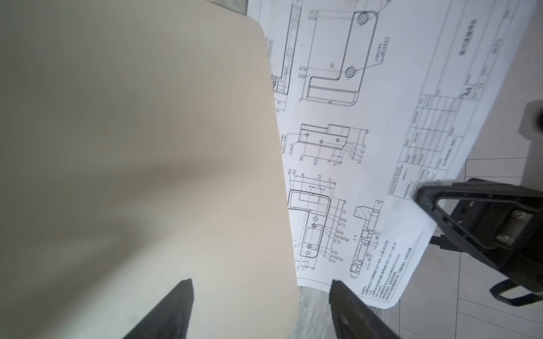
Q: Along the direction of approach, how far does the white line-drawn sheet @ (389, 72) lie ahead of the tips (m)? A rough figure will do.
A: 0.12 m
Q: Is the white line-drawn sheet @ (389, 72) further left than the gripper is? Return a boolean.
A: false
